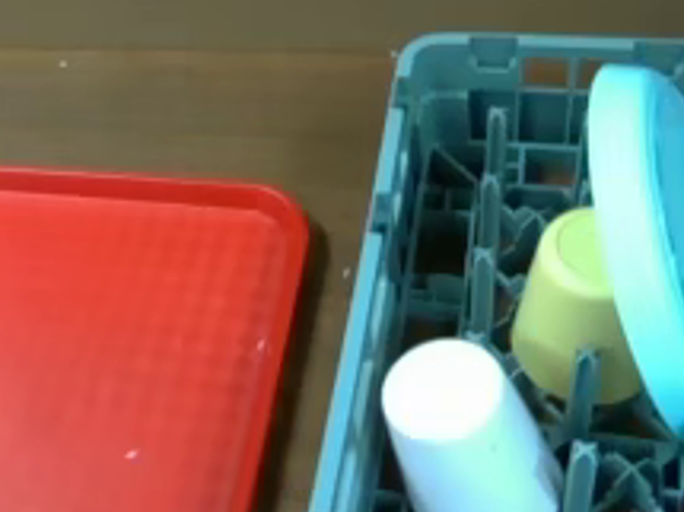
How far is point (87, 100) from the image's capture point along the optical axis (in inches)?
31.55

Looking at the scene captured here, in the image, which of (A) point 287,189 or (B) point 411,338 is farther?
(A) point 287,189

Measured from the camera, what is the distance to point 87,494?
1.925 ft

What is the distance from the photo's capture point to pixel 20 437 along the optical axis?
61.3 centimetres

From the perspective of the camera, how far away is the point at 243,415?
2.011ft

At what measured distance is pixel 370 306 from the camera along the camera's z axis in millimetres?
540

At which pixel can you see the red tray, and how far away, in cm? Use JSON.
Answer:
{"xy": [27, 405], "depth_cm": 62.7}

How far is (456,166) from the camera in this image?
69.6cm

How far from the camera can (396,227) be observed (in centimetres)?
60.3

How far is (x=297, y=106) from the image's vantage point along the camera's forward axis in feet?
2.54

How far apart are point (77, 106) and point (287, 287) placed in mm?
262

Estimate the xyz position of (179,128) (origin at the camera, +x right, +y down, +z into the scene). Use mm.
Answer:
(-124, -96, 770)

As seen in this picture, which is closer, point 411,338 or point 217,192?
point 411,338

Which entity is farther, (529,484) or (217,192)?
(217,192)

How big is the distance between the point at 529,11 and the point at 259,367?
0.33 metres

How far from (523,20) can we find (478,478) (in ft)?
1.26

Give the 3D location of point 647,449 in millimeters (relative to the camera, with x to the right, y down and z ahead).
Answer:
(153, 98, 578)

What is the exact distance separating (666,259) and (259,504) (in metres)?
0.26
